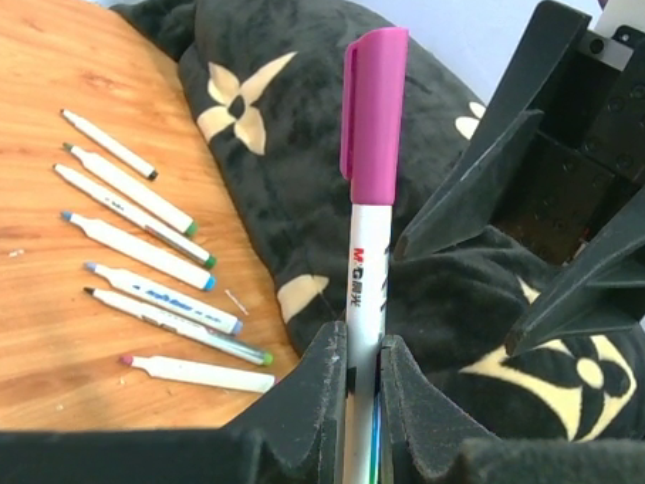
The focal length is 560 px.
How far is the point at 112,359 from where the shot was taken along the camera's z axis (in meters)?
0.324

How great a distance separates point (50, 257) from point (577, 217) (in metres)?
0.299

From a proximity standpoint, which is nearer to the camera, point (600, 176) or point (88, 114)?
point (600, 176)

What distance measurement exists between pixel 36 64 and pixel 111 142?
99 millimetres

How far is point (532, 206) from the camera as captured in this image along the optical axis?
247 millimetres

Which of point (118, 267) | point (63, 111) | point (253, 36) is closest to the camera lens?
point (118, 267)

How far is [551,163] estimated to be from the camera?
237 mm

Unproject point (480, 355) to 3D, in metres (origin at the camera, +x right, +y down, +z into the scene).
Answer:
(0.100, 0.071, 0.339)

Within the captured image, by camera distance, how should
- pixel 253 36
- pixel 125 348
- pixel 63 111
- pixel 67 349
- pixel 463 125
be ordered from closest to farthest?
pixel 67 349, pixel 125 348, pixel 63 111, pixel 463 125, pixel 253 36

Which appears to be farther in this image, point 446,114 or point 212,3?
point 212,3

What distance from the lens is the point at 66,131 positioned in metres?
0.449

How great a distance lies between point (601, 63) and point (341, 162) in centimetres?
14.4

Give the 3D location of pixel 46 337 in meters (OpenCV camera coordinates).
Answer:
(-0.148, 0.052, 0.307)

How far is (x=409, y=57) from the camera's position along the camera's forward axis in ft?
1.873

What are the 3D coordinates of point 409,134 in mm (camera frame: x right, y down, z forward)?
(75, -91, 475)

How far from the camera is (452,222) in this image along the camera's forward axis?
0.222 m

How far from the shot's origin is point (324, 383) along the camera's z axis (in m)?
0.104

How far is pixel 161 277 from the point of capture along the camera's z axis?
1.318 feet

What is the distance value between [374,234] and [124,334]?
0.828ft

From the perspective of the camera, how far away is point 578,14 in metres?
0.214

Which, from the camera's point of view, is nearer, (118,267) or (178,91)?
(118,267)

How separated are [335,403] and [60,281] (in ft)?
0.931

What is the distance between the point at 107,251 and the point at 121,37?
0.351m
